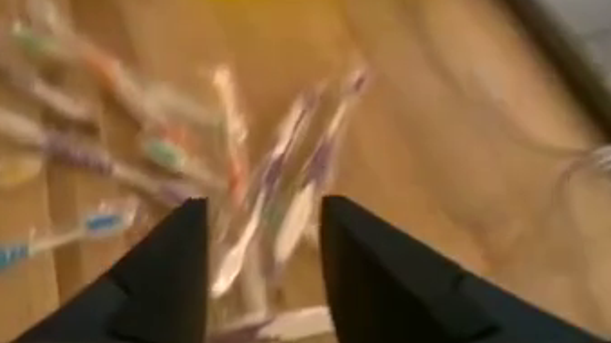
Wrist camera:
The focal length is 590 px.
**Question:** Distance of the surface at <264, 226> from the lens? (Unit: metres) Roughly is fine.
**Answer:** 0.36

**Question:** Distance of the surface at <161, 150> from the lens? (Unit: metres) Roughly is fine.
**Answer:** 0.38

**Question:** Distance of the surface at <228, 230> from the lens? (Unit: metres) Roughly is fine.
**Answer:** 0.35

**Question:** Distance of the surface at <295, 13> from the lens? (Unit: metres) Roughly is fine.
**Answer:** 0.49

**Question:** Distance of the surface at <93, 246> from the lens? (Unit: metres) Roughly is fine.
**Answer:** 0.35

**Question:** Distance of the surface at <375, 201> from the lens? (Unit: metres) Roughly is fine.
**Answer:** 0.41

